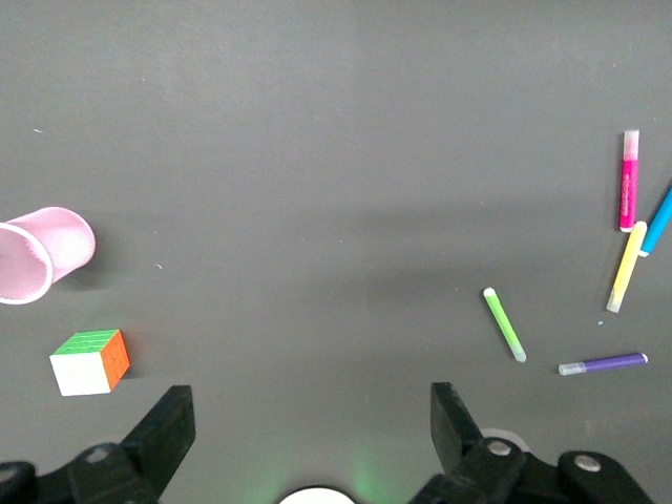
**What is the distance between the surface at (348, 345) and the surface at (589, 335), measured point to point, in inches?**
~14.2 in

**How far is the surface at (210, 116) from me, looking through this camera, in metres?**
~0.475 m

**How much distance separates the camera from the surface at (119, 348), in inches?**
~21.5 in

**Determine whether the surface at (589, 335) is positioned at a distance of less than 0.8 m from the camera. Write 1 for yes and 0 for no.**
1

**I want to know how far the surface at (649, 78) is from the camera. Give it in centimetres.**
~49.0 cm

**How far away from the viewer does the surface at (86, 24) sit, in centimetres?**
~43.9 cm

